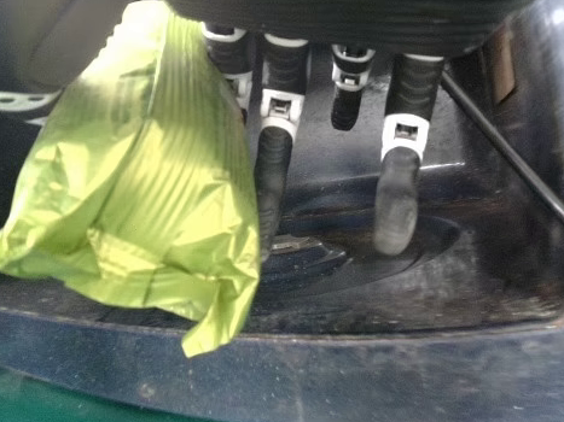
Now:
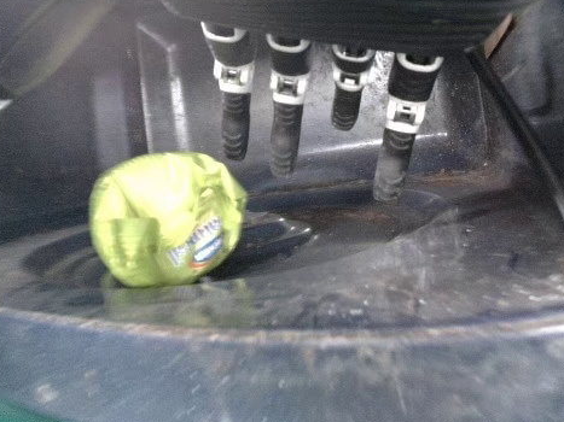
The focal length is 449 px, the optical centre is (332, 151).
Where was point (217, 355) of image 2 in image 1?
[297, 353]
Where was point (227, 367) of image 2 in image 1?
[303, 361]
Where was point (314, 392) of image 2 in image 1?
[365, 377]
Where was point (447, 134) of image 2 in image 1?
[464, 163]
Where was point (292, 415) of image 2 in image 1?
[349, 394]
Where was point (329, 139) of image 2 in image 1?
[357, 166]
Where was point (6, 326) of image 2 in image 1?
[116, 338]
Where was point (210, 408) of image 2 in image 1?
[290, 391]
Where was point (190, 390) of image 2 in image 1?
[274, 379]
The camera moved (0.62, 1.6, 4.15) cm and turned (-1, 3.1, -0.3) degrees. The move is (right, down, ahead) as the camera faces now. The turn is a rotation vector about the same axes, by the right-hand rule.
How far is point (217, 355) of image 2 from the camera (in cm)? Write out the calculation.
Same point in image 1: (297, 353)
Lens distortion: too large to triangulate
Estimated depth ≈ 8.9 cm
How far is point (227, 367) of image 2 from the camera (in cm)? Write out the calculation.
Same point in image 1: (303, 361)
Lens distortion: too large to triangulate
Estimated depth ≈ 8.8 cm
